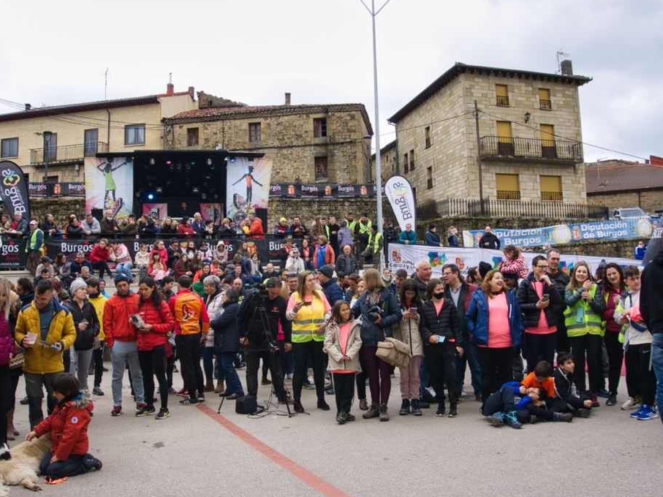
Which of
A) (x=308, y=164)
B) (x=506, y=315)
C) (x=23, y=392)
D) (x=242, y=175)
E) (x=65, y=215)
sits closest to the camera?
(x=506, y=315)

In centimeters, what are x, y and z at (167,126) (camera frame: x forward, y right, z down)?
(4366, -1204, -894)

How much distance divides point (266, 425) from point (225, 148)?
37493 mm

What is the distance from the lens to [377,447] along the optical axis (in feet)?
19.9

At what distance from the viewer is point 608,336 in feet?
26.3

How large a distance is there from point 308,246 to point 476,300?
11731 millimetres

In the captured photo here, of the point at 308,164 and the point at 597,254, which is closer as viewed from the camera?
the point at 597,254

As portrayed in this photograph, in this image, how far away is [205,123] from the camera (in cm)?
4334

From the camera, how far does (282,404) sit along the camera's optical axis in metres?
8.49

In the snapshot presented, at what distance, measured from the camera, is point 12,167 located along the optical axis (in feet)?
68.1

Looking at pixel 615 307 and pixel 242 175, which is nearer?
pixel 615 307

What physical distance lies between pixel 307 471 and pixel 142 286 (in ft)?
13.3

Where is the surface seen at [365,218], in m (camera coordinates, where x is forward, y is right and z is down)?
(21.44, 1.22, -1.06)

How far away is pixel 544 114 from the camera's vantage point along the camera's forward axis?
38461mm

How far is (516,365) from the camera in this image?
826cm

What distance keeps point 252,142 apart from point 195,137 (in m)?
4.25

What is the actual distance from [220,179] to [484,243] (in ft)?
43.5

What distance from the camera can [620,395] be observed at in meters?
8.63

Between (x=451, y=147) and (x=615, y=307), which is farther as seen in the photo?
(x=451, y=147)

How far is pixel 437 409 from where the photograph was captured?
308 inches

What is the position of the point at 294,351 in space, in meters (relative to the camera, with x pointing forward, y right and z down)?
(8.04, -0.50, 1.39)

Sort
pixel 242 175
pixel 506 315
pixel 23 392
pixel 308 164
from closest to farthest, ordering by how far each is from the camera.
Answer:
pixel 506 315 → pixel 23 392 → pixel 242 175 → pixel 308 164

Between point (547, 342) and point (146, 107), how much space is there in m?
41.7
